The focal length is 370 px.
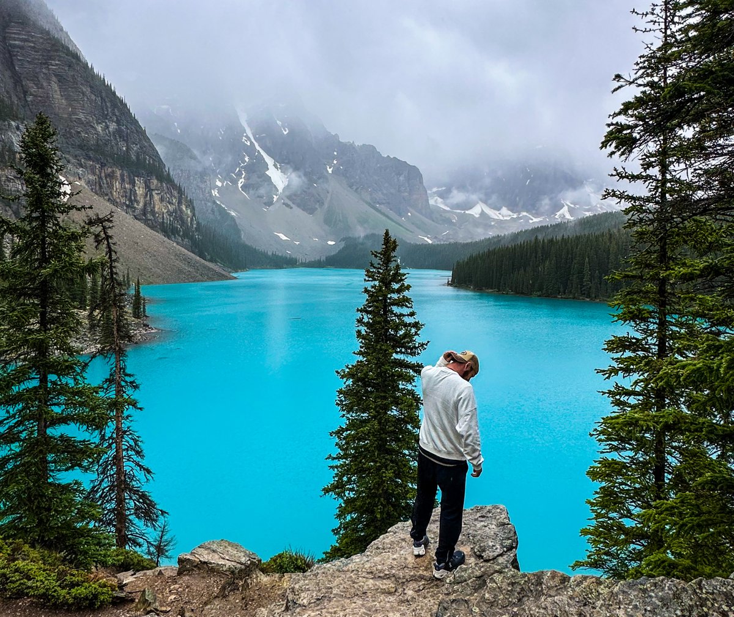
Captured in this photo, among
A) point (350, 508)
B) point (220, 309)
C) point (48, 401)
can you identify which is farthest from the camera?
point (220, 309)

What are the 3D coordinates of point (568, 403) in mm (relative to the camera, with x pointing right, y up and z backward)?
(15283, -7236, -28188)

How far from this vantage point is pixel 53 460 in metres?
7.50

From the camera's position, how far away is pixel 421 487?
4.75 metres

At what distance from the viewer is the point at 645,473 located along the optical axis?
25.4 feet

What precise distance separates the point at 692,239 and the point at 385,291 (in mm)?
7268

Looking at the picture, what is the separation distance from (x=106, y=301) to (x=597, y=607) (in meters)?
12.1

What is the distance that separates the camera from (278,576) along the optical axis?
6281 mm

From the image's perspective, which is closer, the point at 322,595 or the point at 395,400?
the point at 322,595

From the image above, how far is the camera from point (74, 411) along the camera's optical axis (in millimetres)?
8008

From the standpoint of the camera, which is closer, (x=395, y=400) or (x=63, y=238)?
(x=63, y=238)

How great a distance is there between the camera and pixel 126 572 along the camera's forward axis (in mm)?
6746

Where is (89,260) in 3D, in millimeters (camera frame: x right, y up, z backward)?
(-6227, 1085, -8344)

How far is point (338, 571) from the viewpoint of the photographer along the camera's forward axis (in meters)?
5.13

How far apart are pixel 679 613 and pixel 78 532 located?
9935 millimetres

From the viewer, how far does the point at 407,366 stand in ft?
38.3

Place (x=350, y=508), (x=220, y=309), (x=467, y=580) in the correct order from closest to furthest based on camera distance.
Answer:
(x=467, y=580)
(x=350, y=508)
(x=220, y=309)

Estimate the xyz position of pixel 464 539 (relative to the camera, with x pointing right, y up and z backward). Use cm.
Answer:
(144, -341, -549)

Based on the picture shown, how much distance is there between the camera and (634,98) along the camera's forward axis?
218 inches

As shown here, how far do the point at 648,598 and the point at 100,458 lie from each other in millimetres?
9824

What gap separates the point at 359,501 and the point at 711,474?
28.2ft

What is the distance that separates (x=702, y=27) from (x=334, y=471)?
20.5 m

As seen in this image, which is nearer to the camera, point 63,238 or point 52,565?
point 52,565
